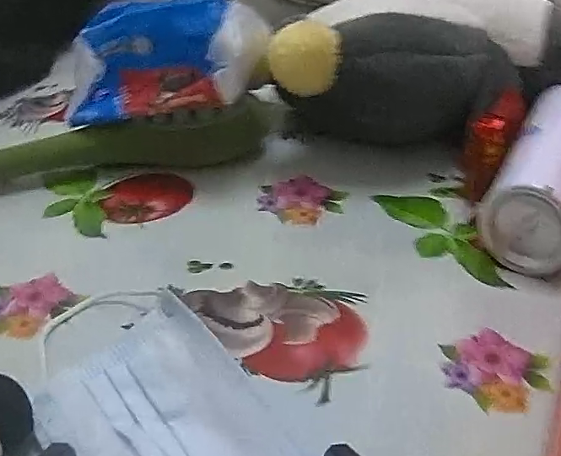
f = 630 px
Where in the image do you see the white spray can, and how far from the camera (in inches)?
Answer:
(x=539, y=181), 13 in
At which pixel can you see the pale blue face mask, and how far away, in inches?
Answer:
(x=180, y=451), 10 in
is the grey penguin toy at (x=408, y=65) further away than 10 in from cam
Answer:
Yes.
